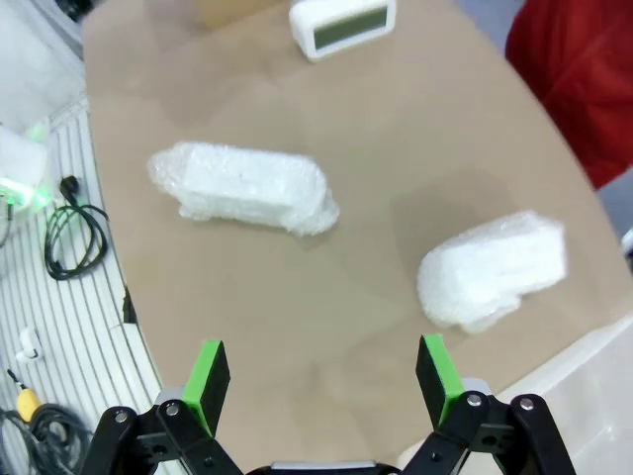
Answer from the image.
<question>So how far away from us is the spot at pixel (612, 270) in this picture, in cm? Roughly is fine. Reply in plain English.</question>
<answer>Around 36 cm.</answer>
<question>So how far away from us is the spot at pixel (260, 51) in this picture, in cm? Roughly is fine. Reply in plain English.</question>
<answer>Around 46 cm.</answer>
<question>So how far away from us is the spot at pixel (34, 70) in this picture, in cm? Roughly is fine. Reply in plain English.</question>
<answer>Around 119 cm.</answer>
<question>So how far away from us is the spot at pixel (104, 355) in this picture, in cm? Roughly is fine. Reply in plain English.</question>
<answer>Around 51 cm.</answer>
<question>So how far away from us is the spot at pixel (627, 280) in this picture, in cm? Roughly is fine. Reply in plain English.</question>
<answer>Around 35 cm.</answer>
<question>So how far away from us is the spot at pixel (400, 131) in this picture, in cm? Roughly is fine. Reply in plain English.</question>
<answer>Around 42 cm.</answer>
